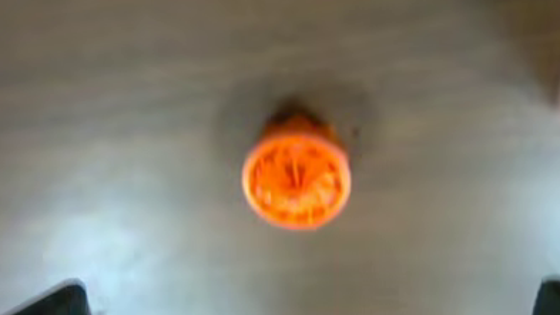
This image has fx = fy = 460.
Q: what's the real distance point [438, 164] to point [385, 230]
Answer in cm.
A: approximately 5.0 centimeters
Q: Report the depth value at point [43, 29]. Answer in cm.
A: approximately 22.4 centimeters
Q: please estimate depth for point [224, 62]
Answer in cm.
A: approximately 22.2 centimeters
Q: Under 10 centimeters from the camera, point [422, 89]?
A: no
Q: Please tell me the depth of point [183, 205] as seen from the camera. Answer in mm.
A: approximately 267 millimeters
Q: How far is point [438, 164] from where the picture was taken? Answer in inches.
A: approximately 9.3 inches
